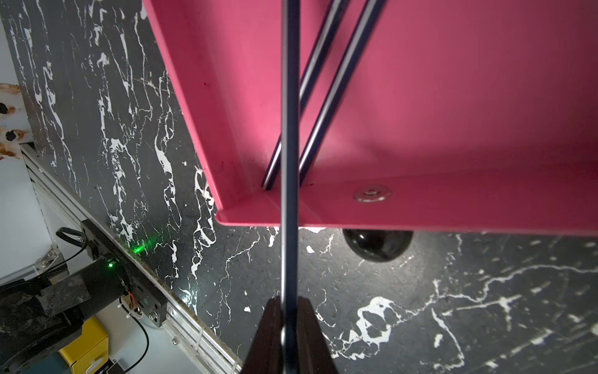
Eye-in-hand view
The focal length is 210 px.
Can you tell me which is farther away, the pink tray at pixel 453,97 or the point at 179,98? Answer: point at 179,98
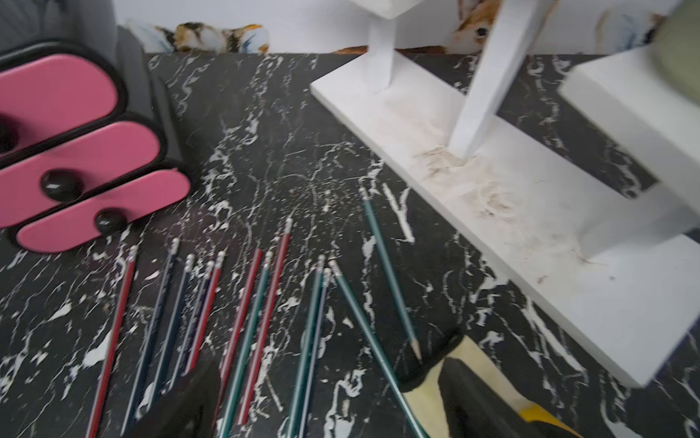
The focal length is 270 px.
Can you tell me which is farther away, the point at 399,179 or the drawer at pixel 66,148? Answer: point at 399,179
